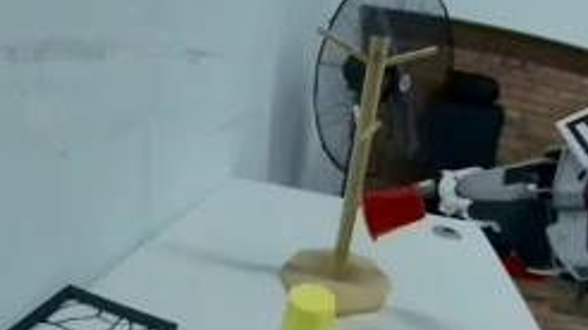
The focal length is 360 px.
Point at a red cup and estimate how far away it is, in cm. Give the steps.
Position in the image: (395, 209)
Opposite edges: (363, 218), (421, 195)
Size in the image = √((421 − 363)² + (218 − 195)²) = 62 px
Actual size ≈ 8.4 cm
Distance = focal length × actual size / size in the image = 360 × 8.4 / 62 = 48.8 cm
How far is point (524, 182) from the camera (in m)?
0.329
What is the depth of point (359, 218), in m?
0.751
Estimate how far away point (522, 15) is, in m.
1.757
